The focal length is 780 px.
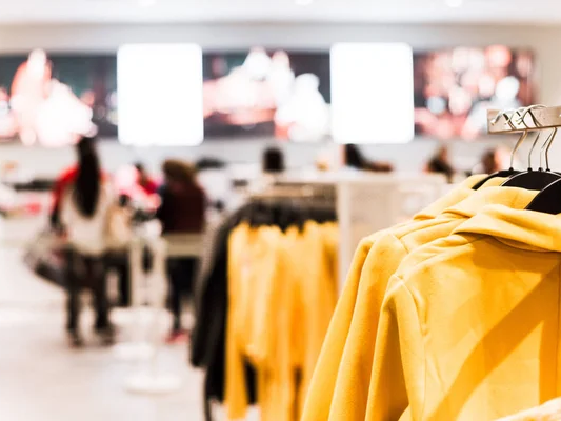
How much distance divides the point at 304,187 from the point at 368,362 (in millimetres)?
2170

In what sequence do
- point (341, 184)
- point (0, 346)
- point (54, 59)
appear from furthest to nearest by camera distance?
point (54, 59) → point (0, 346) → point (341, 184)

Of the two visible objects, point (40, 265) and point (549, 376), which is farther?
point (40, 265)

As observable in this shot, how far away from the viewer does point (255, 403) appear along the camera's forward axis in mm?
2849

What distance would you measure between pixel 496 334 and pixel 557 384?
0.35 feet

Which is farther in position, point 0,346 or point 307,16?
point 307,16

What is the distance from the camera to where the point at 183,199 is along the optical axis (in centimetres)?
629

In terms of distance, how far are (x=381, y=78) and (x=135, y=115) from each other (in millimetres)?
2833

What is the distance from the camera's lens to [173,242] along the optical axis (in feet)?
19.5

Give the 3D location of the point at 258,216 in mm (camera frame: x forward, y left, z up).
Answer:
(2947, 84, -22)

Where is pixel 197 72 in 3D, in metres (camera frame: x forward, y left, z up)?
(8.78, 0.94, 1.56)

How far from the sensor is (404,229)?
113cm

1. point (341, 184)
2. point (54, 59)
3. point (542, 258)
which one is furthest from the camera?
point (54, 59)

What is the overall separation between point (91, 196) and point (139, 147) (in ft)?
10.5

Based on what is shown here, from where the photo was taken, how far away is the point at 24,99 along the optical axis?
28.2 feet

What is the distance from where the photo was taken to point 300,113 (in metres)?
8.80

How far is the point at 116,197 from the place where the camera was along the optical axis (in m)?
5.88

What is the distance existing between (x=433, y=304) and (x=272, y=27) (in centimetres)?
832

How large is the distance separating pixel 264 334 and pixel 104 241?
348cm

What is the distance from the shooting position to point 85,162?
18.4 ft

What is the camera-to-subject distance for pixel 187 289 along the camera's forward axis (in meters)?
6.40

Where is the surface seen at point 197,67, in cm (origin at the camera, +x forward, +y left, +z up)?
(878, 94, 160)

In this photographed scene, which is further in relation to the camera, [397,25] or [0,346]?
[397,25]
